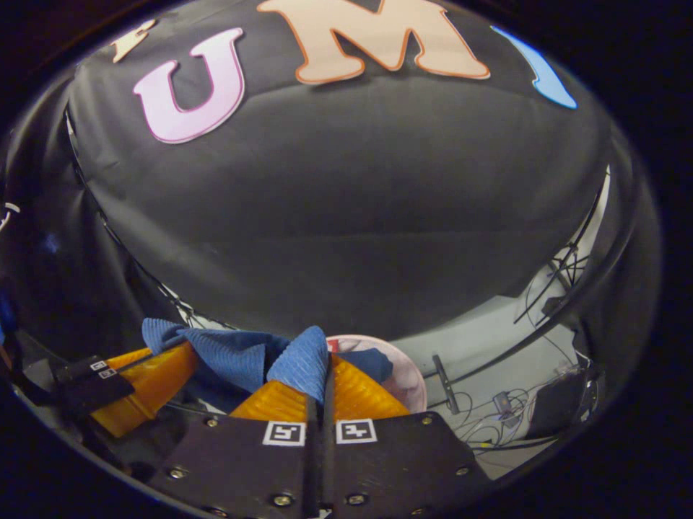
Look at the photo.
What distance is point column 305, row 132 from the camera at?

Approximately 33.2 cm.

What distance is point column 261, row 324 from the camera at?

Approximately 74.1 cm.

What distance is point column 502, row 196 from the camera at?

Approximately 37.4 cm.

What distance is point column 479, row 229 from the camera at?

Approximately 43.7 cm.

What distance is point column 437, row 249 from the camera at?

Approximately 48.2 cm.

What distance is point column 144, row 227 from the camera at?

Approximately 47.1 cm.

